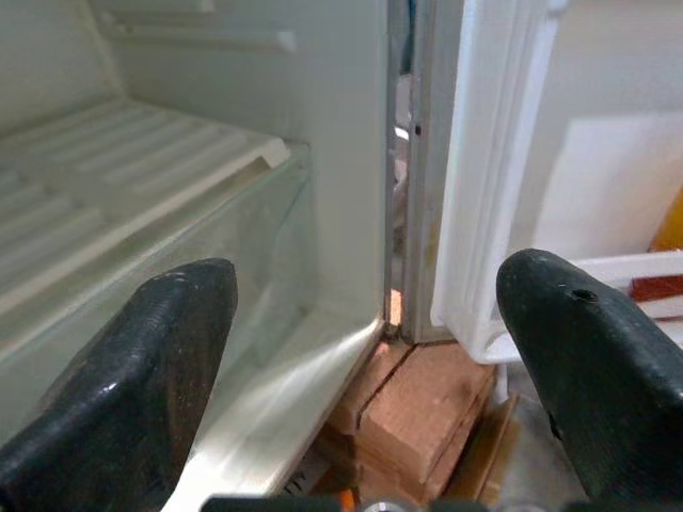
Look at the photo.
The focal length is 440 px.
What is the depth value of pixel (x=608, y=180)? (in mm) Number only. 396
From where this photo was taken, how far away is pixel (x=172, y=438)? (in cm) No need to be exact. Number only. 7
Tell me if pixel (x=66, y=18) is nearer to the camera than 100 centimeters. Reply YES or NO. YES.
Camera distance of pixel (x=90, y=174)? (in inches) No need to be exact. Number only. 12
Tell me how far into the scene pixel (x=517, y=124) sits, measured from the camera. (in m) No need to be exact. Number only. 0.29
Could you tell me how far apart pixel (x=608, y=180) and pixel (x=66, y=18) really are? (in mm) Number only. 549
